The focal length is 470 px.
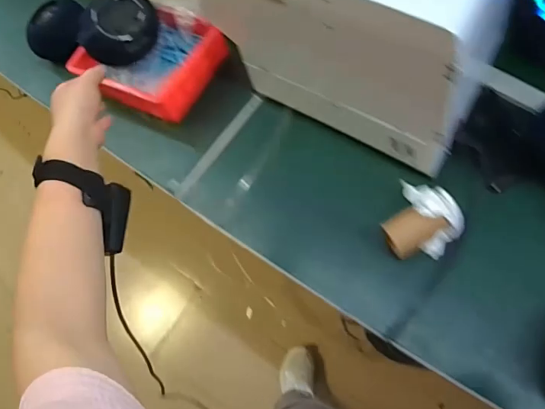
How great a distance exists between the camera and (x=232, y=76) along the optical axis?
0.74 meters

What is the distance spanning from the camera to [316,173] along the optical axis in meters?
0.61

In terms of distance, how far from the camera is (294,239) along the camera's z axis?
605mm

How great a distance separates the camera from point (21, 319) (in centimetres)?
30.4

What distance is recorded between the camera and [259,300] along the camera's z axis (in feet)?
4.41

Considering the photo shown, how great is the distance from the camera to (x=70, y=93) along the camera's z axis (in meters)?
0.43

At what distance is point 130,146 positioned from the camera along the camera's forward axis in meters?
0.71

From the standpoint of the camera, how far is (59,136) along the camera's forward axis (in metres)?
0.40

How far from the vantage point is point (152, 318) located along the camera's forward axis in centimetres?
141.9

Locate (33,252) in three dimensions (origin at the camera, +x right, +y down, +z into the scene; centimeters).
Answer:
(-18.6, 3.8, 33.0)
